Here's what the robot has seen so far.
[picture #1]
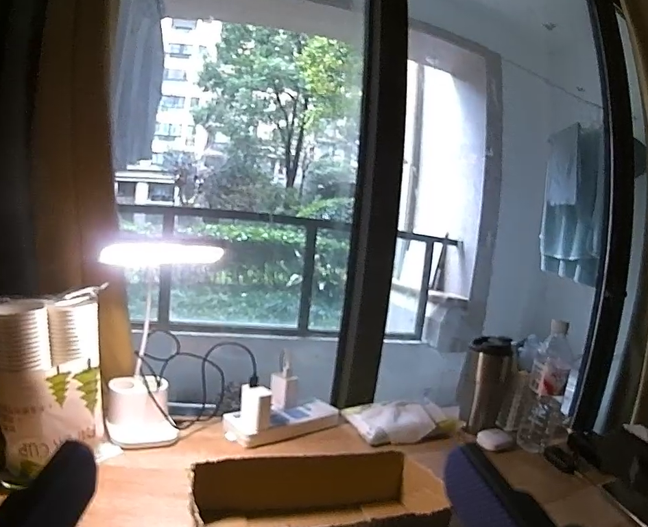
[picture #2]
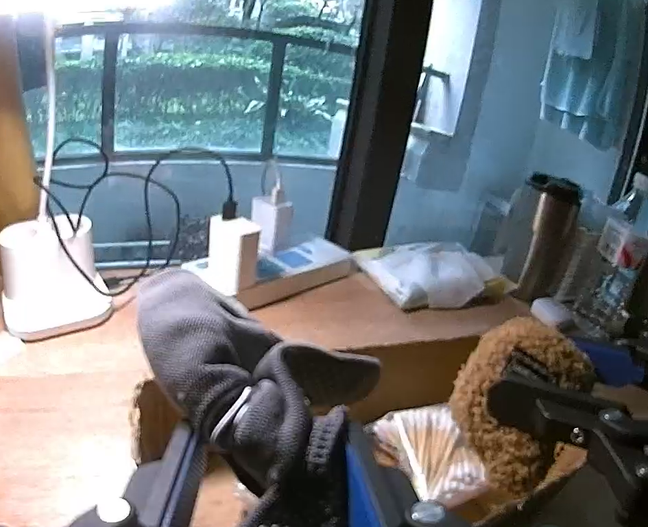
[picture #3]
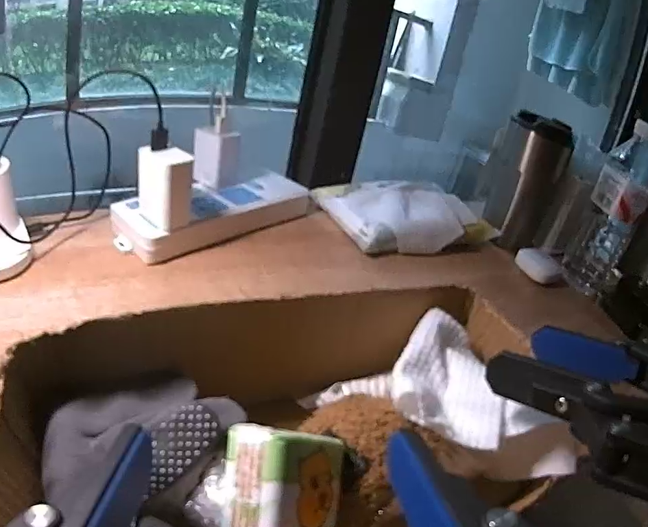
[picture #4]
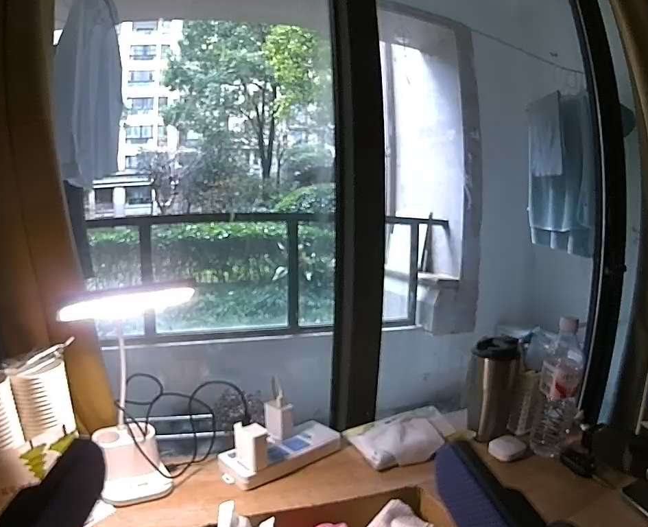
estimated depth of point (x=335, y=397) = 79 cm
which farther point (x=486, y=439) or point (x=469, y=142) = point (x=469, y=142)
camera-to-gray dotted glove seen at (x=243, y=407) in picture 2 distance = 11 cm
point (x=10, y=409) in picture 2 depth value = 22 cm
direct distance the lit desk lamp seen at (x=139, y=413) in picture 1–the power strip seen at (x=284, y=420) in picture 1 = 22 cm
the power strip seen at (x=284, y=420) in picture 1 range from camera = 62 cm
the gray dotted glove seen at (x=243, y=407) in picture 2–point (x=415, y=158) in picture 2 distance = 229 cm
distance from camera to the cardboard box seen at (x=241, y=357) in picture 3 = 20 cm
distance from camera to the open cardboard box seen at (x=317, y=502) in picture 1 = 44 cm
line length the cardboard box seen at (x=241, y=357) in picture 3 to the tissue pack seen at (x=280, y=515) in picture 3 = 10 cm
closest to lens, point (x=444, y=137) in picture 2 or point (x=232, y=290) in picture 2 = point (x=232, y=290) in picture 2
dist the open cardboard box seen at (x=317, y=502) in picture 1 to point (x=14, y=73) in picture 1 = 69 cm
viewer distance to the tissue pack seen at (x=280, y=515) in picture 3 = 11 cm
